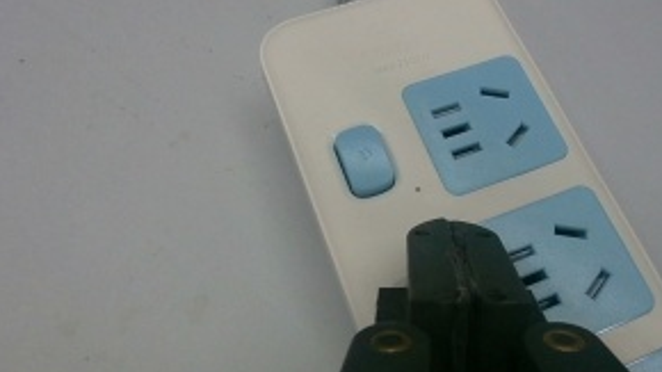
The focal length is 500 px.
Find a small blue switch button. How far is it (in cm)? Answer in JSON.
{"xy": [361, 144], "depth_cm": 12.2}
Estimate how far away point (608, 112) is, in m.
0.17
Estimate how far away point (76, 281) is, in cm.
13.8
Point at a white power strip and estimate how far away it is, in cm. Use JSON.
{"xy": [432, 133], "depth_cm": 12.6}
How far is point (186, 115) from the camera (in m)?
0.16
